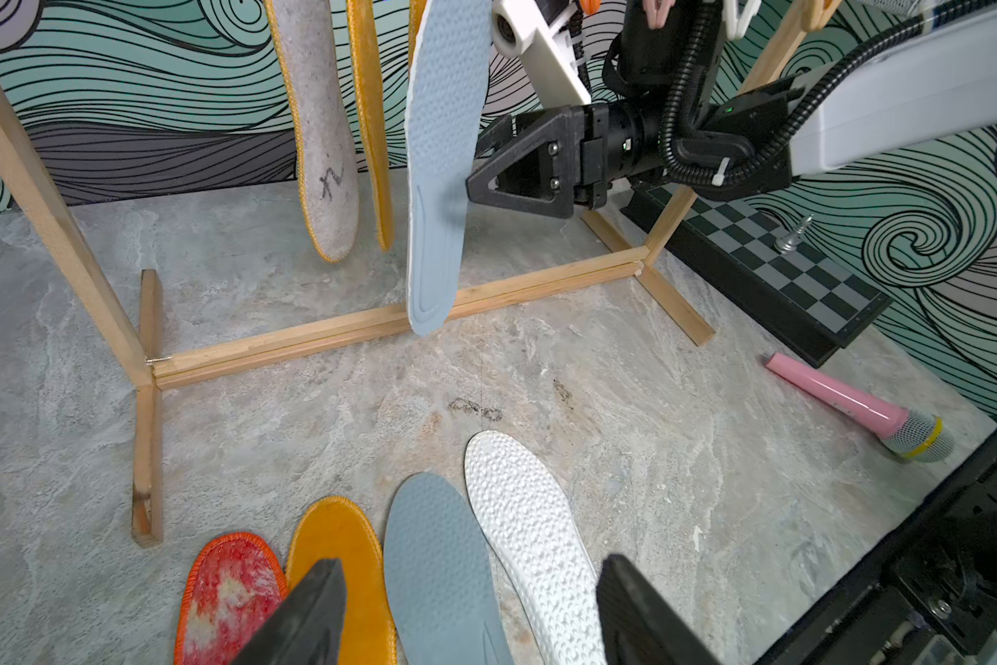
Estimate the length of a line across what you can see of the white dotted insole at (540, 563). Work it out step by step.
Physical span: about 6.8 cm
Opposite edges: (510, 577), (582, 544)
Apparent span = sqrt((582 - 510)^2 + (577 - 544)^2) = 79 px
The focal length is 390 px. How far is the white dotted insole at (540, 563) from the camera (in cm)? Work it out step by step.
Depth = focal length * physical span / apparent span = 390 * 6.8 / 79 = 33.6 cm
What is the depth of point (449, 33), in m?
0.19
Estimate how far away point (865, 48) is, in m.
0.22
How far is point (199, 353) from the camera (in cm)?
35.2
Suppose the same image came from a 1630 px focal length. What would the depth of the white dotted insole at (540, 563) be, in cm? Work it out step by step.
Depth = focal length * physical span / apparent span = 1630 * 6.8 / 79 = 140.3 cm
